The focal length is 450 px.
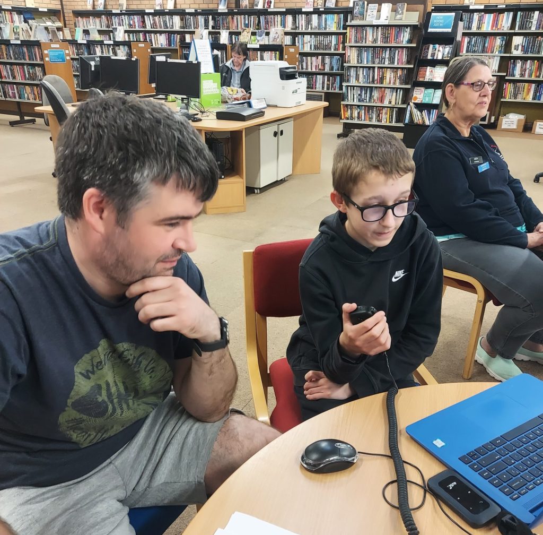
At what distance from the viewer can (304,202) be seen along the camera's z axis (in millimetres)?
4430

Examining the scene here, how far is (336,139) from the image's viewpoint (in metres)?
6.86

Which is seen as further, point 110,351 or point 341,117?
point 341,117

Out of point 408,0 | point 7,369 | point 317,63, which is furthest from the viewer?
point 317,63

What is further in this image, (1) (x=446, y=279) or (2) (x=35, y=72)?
(2) (x=35, y=72)

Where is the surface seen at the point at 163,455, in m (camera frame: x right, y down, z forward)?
(-0.26, 0.45, 1.08)

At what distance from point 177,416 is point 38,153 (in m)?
6.18

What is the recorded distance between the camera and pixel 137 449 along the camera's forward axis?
3.45 ft

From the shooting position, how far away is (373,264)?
4.11 feet

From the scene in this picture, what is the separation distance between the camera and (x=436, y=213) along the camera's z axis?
6.75 feet

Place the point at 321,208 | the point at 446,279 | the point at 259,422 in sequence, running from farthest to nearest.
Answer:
the point at 321,208 → the point at 446,279 → the point at 259,422

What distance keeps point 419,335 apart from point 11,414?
1036 millimetres

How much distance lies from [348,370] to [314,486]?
1.30ft

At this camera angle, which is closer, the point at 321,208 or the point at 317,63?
the point at 321,208

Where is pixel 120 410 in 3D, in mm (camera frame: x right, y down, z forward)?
(-331, 313, 991)

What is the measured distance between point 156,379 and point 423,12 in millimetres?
7060

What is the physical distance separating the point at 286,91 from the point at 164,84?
48.4 inches

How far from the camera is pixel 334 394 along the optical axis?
122cm

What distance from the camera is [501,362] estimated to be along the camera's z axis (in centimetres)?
207

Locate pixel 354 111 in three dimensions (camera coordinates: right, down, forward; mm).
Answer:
(1309, -2463, 7133)

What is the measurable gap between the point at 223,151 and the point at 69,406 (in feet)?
12.0

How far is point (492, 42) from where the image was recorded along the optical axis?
22.6ft

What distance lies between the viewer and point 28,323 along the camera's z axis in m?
0.83
